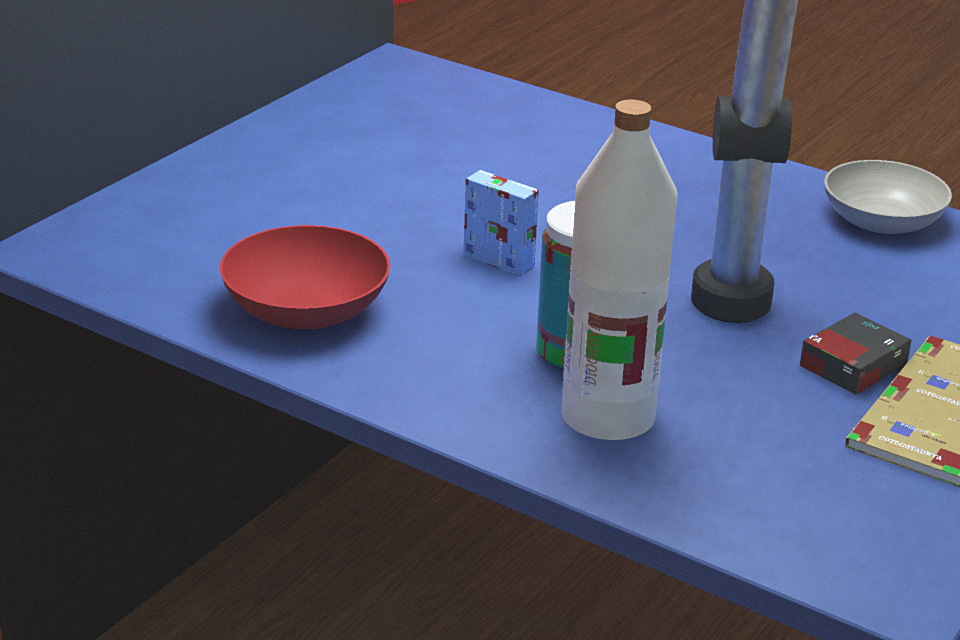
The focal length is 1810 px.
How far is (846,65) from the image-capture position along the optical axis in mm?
3985

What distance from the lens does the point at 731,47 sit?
405.4 cm

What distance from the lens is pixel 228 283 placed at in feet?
5.797

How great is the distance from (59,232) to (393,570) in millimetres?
731

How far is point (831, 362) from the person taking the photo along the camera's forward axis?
1731 mm

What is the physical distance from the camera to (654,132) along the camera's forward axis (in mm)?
2216

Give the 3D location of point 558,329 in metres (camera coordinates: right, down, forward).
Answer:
(0.075, 0.009, 1.718)

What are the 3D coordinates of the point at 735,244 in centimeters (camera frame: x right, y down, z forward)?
(25.5, -7.5, 180.1)

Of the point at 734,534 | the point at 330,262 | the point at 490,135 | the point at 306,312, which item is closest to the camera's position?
the point at 734,534

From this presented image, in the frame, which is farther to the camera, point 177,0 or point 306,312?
point 177,0

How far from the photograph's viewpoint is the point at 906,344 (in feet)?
5.751

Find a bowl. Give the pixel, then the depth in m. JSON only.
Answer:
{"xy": [305, 275], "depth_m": 1.868}

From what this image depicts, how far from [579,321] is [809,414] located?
254 mm

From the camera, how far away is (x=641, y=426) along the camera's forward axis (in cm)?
165.0

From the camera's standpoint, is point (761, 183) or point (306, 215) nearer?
point (761, 183)

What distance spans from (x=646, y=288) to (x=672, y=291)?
0.318 m

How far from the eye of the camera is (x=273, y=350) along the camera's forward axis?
1.759 metres

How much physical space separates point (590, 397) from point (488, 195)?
33.1cm
